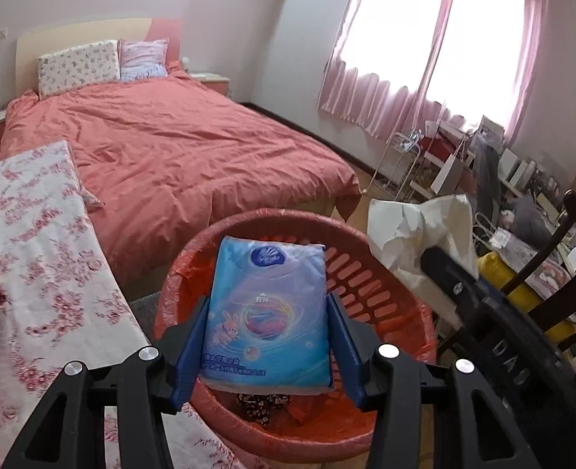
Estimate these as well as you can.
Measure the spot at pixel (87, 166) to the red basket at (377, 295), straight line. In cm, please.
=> 86.5
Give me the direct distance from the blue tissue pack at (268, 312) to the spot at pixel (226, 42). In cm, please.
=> 303.6
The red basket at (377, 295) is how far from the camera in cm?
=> 33.4
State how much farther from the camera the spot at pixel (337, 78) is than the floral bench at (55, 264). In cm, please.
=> 202.5
